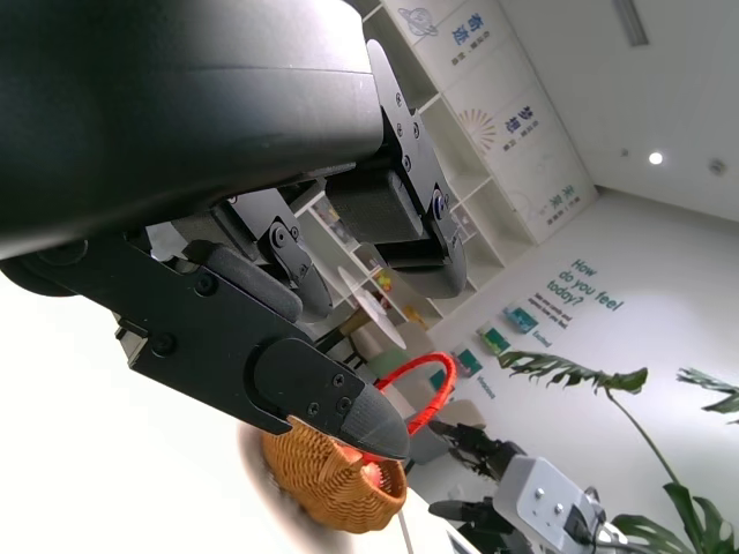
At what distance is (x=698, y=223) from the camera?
3.020m

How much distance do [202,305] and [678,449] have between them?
2.753m

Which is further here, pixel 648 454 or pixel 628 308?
pixel 628 308

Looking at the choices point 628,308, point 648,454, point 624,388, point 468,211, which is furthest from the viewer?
point 468,211

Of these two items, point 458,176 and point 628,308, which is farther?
point 458,176

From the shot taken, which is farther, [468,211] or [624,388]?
[468,211]

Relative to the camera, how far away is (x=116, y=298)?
80 mm

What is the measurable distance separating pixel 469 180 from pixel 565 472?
222.5 centimetres

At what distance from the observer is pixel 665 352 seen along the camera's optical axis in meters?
2.586

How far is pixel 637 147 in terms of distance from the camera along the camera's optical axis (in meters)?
3.022

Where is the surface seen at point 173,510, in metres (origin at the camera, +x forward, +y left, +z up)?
(0.350, 0.156, -0.180)

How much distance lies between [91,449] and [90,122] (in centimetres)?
35.2

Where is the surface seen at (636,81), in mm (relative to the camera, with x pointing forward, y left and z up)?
(2614, -1503, 1132)

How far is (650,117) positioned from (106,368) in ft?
10.459

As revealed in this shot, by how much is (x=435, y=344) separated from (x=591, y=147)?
1.974 metres

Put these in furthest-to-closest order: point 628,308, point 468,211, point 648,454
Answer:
point 468,211
point 628,308
point 648,454

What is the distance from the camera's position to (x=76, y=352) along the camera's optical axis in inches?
14.93

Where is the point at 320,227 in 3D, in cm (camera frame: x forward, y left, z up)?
(360.5, 43.6, 38.9)

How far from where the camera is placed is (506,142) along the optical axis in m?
3.497

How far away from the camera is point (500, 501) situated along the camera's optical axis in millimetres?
325

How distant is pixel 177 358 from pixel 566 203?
4125mm

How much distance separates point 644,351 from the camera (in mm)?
2665

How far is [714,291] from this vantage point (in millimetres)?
2643
